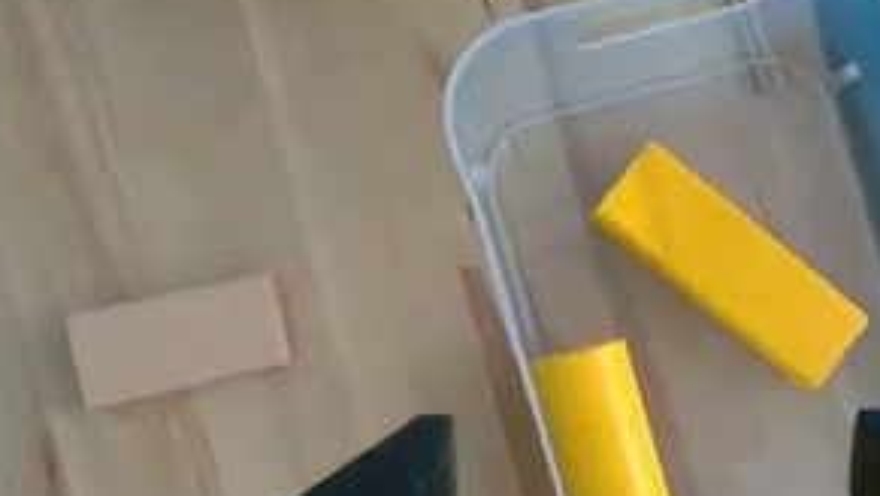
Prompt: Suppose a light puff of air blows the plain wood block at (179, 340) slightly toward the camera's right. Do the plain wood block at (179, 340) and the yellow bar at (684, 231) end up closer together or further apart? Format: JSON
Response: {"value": "closer together"}

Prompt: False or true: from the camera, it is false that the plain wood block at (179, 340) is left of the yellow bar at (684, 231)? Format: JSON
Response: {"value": "false"}

